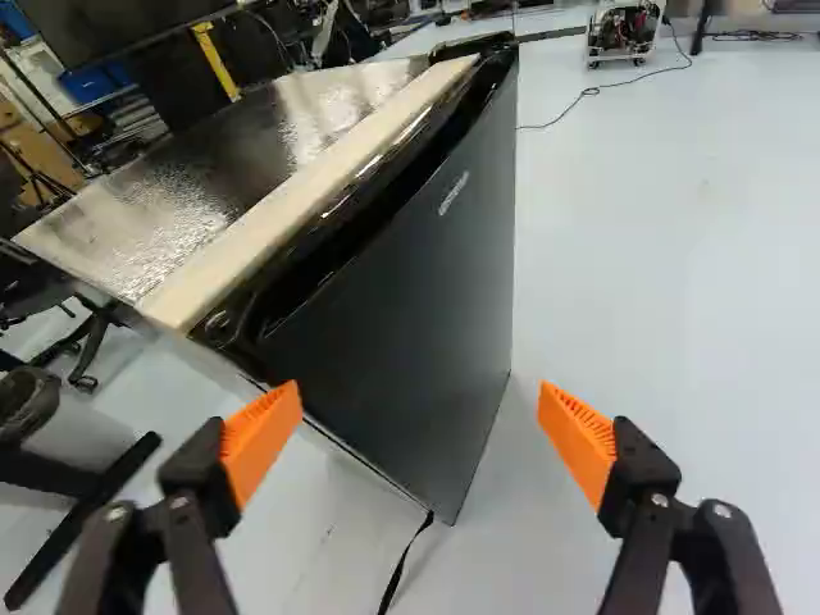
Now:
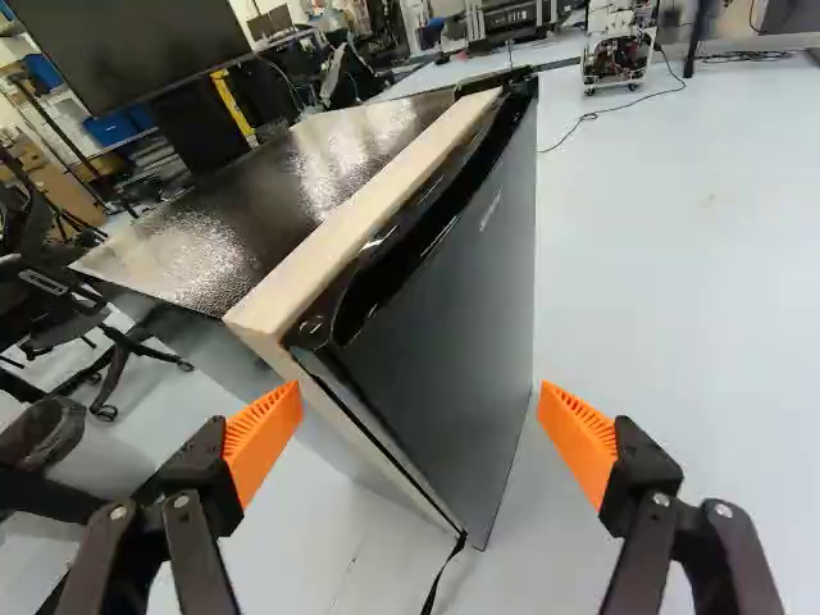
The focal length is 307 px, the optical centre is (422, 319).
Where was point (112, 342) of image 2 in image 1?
[90, 312]
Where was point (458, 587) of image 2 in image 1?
[426, 560]
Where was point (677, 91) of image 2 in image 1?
[683, 69]
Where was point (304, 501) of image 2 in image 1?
[282, 475]
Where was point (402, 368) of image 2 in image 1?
[342, 360]
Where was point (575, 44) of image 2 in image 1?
[583, 11]
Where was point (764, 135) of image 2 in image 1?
[766, 120]
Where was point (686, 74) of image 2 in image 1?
[693, 52]
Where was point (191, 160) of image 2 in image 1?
[172, 121]
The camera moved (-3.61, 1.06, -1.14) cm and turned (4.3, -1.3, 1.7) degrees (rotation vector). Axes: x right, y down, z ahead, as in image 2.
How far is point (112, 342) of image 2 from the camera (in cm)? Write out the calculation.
Match in image 1: (90, 312)
Lens distortion: small
With the camera's turn undone = (90, 312) rotated by (-4.3, 1.3, -1.7) degrees = (104, 344)
Parallax in x = 104 - 112 = -8 px, too small to triangulate
Estimated depth: about 176.7 cm
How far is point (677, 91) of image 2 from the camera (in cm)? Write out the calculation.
Match in image 1: (683, 69)
Lens distortion: too large to triangulate
Estimated depth: about 228.6 cm
